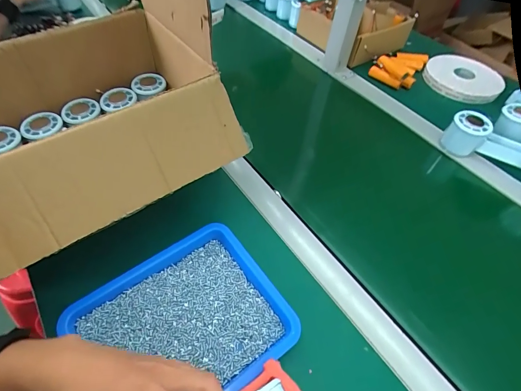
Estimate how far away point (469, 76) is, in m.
0.692
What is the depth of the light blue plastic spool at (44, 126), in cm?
47.7
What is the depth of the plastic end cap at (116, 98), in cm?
50.8
